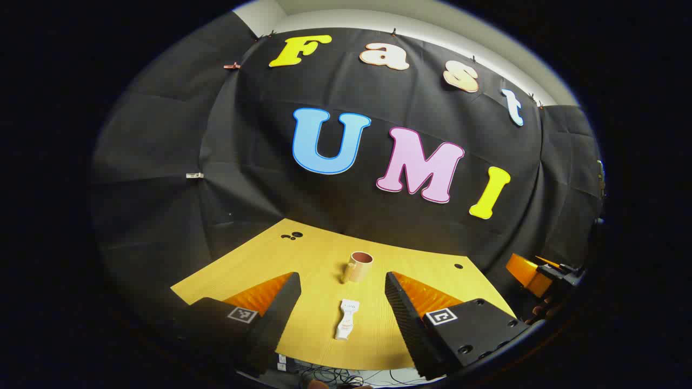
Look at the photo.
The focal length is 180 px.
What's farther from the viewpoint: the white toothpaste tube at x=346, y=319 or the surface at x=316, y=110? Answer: surface at x=316, y=110
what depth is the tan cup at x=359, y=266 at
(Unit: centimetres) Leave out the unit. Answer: 49.6
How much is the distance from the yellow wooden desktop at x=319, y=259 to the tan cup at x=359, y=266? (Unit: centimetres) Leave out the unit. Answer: 17.9
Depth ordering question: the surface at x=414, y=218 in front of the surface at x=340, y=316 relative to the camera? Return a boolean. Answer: False
